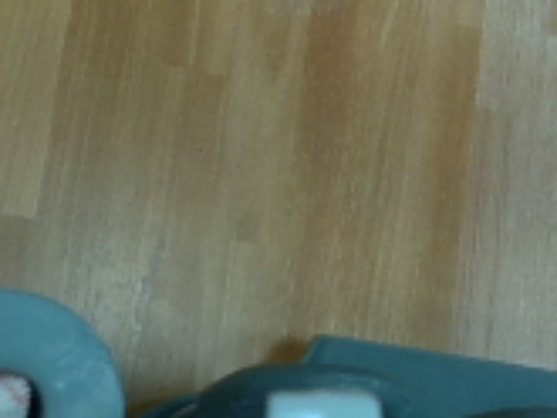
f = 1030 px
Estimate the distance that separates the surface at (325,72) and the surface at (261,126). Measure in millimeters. 31
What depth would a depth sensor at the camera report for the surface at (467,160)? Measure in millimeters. 374
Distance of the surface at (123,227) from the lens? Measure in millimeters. 331
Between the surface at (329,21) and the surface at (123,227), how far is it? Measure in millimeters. 104
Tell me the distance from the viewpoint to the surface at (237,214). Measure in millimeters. 344
